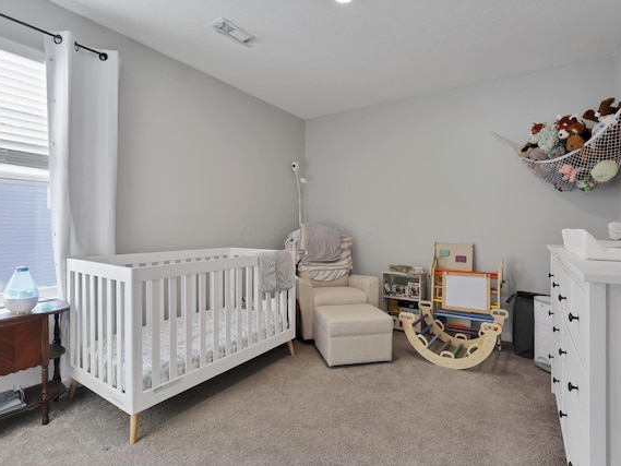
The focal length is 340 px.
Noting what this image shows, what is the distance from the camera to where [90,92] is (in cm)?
207

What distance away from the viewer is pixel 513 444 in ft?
5.21

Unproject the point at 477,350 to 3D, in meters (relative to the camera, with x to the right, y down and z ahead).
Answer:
(1.15, 0.81, 2.33)

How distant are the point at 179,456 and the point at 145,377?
41 cm

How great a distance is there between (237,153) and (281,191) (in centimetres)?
74

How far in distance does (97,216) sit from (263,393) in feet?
4.93

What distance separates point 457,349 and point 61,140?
302 cm

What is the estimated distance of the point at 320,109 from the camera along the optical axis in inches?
146

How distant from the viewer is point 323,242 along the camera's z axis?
133 inches

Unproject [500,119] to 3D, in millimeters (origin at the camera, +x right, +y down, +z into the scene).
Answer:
(1648, -986, 2943)

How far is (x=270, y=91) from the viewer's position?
3211 mm

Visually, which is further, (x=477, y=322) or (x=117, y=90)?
(x=477, y=322)

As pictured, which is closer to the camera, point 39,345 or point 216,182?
point 39,345

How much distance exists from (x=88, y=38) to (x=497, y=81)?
3136mm

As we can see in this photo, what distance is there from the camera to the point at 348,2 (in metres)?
1.91

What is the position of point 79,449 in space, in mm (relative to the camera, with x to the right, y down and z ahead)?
(-1064, 993, 1551)

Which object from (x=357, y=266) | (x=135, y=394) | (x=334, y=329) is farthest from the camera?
(x=357, y=266)

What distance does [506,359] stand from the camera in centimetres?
261

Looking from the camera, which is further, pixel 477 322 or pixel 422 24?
pixel 477 322

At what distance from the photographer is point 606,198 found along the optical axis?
8.48ft

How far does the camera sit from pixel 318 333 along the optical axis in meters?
2.72

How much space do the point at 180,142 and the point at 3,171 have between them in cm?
112

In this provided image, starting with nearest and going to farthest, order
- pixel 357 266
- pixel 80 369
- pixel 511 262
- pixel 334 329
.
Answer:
pixel 80 369
pixel 334 329
pixel 511 262
pixel 357 266
